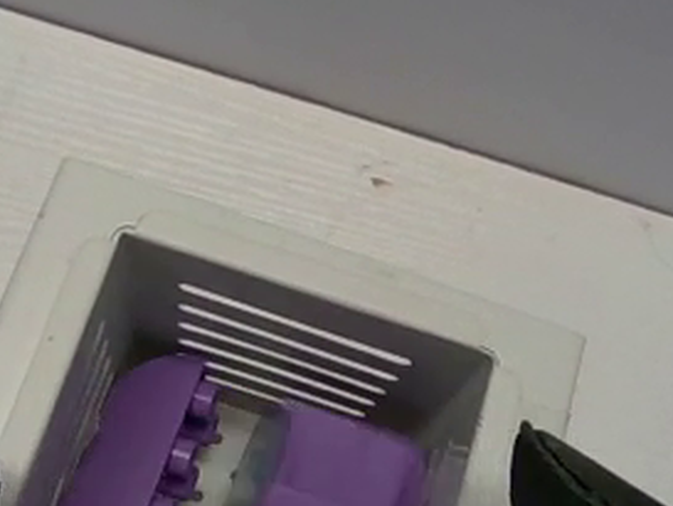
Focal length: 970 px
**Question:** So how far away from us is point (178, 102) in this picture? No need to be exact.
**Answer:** 0.34 metres.

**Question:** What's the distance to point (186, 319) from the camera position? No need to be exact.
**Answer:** Depth: 0.21 metres.

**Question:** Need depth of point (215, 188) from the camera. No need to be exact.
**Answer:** Point (215, 188) sits about 0.33 metres away.

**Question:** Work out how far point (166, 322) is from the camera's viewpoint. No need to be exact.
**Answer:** The camera is 0.21 metres from point (166, 322).

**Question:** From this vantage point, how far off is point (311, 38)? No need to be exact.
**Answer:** Maybe 0.32 metres.

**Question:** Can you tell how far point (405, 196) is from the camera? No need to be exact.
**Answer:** Looks like 0.34 metres.

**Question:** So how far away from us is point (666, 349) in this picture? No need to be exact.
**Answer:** Estimated at 0.33 metres.

